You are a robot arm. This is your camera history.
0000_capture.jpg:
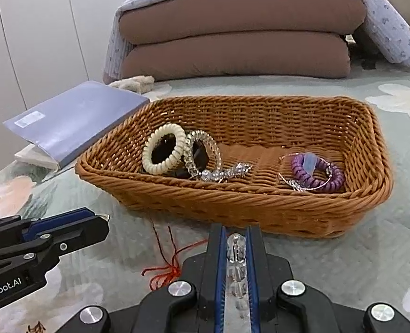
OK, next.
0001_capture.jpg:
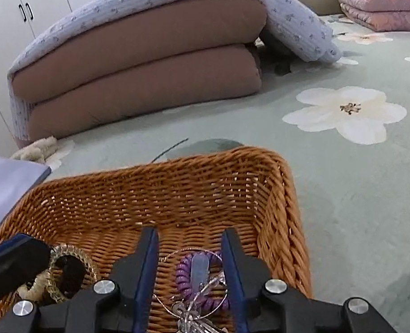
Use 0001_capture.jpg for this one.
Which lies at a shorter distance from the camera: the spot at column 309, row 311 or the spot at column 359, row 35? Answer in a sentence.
The spot at column 309, row 311 is nearer the lens.

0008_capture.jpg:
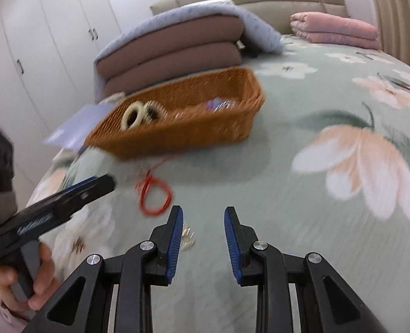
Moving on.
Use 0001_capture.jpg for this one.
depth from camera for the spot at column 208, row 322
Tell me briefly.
Maybe 156mm.

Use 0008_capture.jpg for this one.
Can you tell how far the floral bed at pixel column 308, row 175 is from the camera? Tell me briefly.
About 172mm.

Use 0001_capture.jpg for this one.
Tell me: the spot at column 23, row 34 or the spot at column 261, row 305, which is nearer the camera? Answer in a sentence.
That would be the spot at column 261, row 305.

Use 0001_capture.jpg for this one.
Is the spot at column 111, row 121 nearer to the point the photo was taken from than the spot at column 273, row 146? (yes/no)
No.

